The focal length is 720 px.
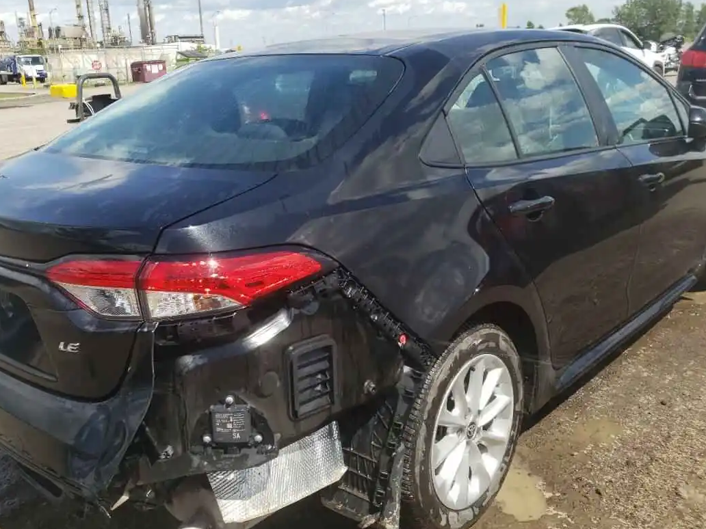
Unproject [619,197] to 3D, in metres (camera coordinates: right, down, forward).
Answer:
(1.18, -0.30, 3.24)

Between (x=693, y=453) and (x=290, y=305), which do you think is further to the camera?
(x=693, y=453)

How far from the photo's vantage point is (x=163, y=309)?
1.87 metres

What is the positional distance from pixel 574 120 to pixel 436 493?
1.73 metres

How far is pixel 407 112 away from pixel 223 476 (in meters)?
1.29

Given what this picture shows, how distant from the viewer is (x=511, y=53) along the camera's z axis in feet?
9.75

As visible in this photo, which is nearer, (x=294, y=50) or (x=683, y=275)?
(x=294, y=50)

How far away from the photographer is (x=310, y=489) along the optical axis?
2.08m

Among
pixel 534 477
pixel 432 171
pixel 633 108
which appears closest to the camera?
pixel 432 171

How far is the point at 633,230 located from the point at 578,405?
884mm

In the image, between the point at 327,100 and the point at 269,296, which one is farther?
the point at 327,100

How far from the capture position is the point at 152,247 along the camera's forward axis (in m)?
1.86

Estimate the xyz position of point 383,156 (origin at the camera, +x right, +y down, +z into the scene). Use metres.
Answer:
(0.10, -0.34, 2.27)

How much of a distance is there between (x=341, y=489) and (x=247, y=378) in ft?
1.85

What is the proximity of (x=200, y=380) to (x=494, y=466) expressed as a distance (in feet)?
4.38

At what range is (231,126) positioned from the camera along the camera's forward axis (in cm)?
257

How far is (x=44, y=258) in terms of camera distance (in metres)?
1.98

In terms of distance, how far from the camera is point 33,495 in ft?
9.57

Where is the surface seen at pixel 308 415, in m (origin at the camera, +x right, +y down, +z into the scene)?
(-0.13, 0.42, 2.01)

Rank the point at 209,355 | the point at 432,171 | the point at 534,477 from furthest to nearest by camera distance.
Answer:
the point at 534,477 → the point at 432,171 → the point at 209,355

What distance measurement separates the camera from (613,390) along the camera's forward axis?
367 centimetres

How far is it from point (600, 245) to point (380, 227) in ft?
4.52

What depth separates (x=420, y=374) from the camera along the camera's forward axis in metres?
2.26
